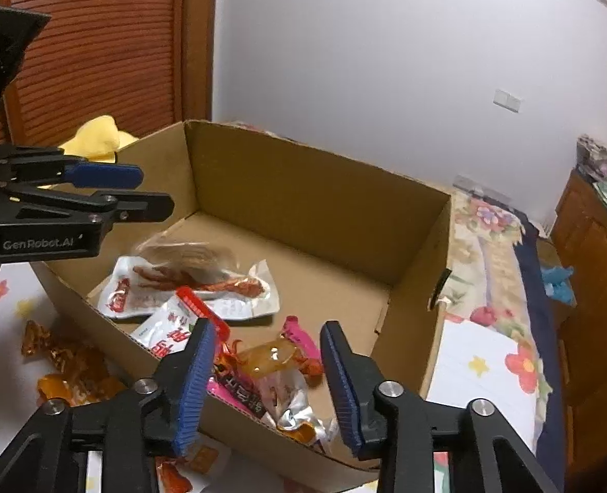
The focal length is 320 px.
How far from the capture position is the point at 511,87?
1.368 metres

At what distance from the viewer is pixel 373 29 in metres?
1.502

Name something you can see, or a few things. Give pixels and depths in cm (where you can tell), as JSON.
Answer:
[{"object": "brown clear-wrapped packet", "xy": [183, 257]}, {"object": "chicken-feet pouch", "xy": [193, 288], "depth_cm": 28.1}]

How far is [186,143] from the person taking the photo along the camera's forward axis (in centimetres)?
34.5

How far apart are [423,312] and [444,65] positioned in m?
1.831

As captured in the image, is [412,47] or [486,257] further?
[412,47]

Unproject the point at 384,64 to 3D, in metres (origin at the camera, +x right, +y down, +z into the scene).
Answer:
(0.506, -1.059, 1.609)

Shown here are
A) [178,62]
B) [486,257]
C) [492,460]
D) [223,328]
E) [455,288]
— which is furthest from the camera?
[178,62]

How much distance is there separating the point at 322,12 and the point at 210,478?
6.844ft

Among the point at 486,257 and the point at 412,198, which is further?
the point at 486,257

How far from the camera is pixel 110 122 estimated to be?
614 mm

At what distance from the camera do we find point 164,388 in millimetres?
72

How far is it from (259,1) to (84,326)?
217.0 cm

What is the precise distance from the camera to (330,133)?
6.565 feet

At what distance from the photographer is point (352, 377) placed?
83 mm

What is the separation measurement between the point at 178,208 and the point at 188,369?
1.051ft

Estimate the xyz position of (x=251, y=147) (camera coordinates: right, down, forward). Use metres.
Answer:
(-0.054, -0.105, 0.320)

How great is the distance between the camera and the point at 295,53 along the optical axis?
5.759ft
